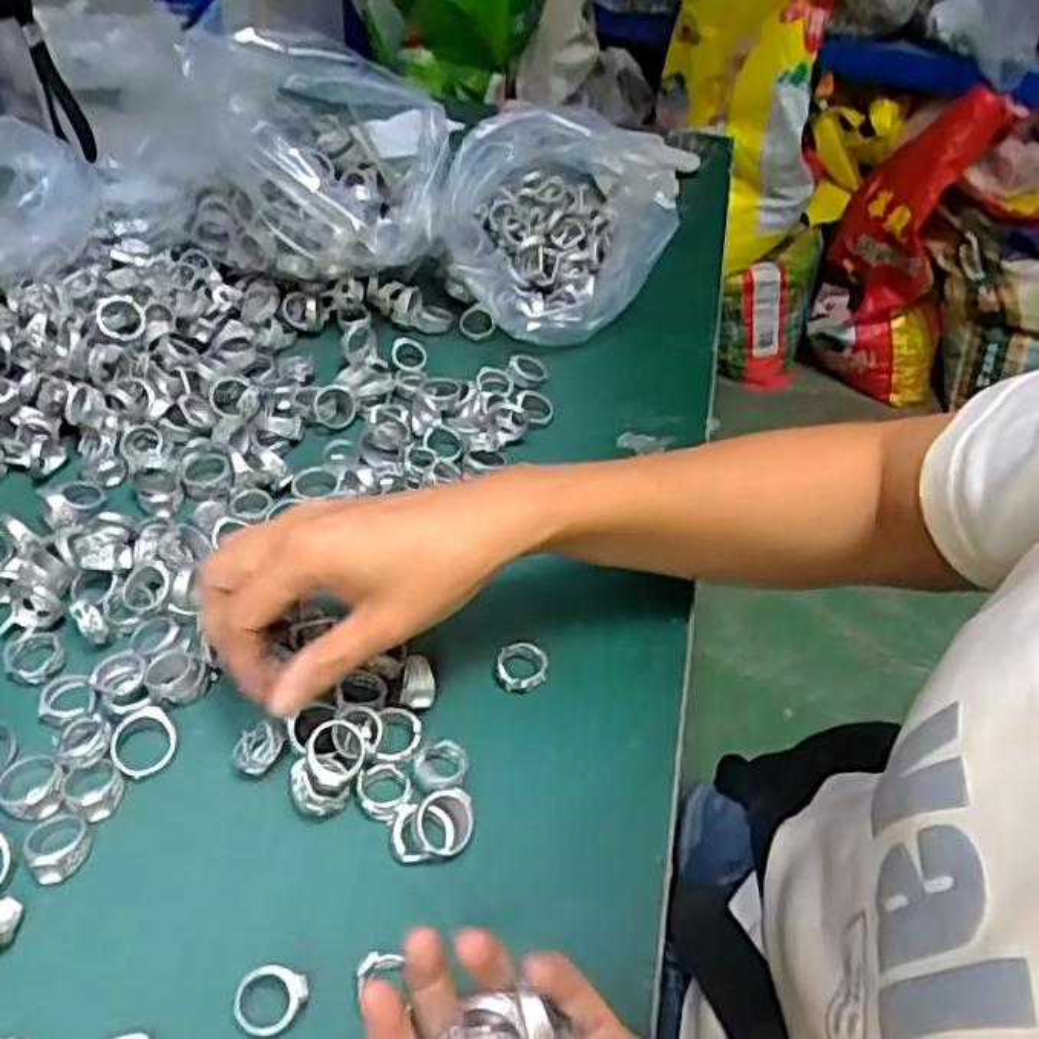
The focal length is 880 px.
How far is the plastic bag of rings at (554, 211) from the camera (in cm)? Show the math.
Edges: (593, 114), (515, 339)
Real size ≈ 16.9 cm
Size in pixels = √((593 - 515)² + (339 - 114)²) = 238 px
Depth = focal length · real size / size in pixels = 880 · 16.9 / 238 = 62.5 cm
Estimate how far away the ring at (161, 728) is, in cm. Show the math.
Edges: (144, 706), (144, 779)
Real size ≈ 3.1 cm
Size in pixels = 779 - 706 = 73 px
Depth = focal length · real size / size in pixels = 880 · 3.1 / 73 = 37.4 cm
